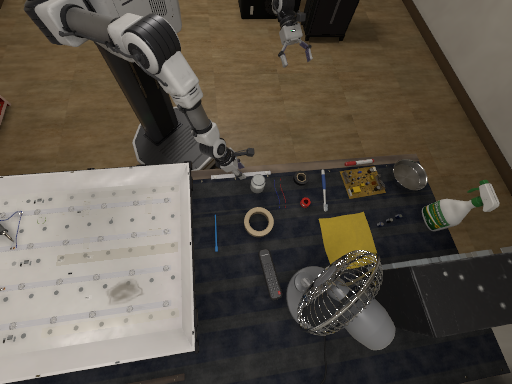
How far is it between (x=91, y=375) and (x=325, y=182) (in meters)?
1.02

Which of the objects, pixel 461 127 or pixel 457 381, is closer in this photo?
pixel 457 381

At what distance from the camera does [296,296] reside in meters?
0.81

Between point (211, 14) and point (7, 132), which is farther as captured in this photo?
point (211, 14)

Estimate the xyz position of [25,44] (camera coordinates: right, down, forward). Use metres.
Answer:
(-2.079, -1.330, 2.137)

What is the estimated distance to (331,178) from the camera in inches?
40.30

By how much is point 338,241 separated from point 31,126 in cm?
235.8

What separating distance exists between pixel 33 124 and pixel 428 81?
11.705ft

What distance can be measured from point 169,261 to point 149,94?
926 mm

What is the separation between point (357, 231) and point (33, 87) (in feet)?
8.80

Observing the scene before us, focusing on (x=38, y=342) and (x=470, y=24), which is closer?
(x=38, y=342)

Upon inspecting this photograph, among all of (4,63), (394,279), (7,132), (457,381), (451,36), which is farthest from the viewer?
(451,36)

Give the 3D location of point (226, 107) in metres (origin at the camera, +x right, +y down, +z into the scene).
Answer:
(-0.257, -0.735, 2.060)

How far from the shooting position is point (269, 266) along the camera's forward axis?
848 mm

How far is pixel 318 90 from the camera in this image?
222.4cm

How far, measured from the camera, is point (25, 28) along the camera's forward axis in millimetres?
2209

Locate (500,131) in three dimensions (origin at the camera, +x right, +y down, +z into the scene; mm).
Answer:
(2075, -513, 2010)

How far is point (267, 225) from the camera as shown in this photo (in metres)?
0.92

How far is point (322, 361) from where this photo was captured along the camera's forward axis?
2.518 ft

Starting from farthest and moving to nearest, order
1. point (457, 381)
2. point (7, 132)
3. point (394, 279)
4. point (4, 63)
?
point (4, 63), point (7, 132), point (457, 381), point (394, 279)

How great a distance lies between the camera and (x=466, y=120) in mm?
2239

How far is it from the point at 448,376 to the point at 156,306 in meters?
0.98

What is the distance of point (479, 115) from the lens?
215.3 cm
